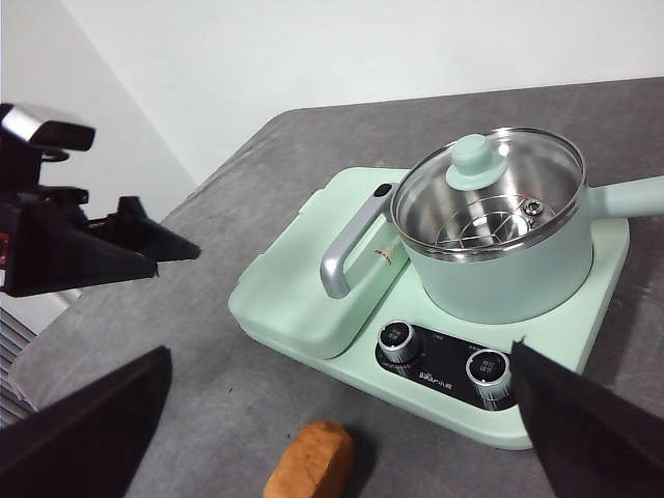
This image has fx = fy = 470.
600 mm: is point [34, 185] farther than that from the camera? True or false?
false
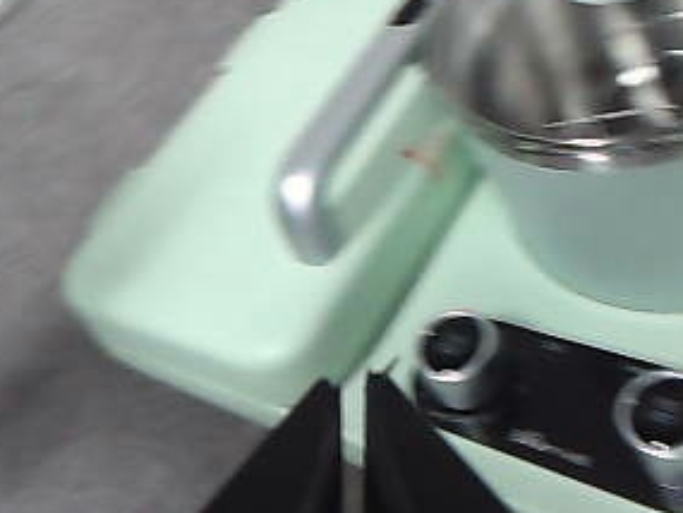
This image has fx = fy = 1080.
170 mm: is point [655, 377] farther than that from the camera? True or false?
true
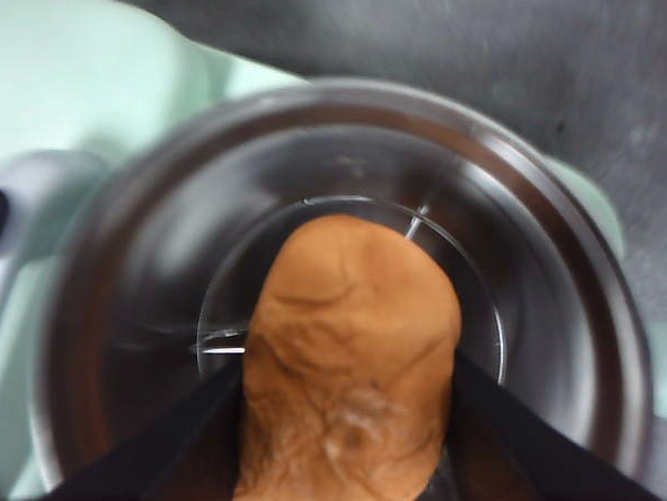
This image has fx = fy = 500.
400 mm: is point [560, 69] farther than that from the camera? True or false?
false
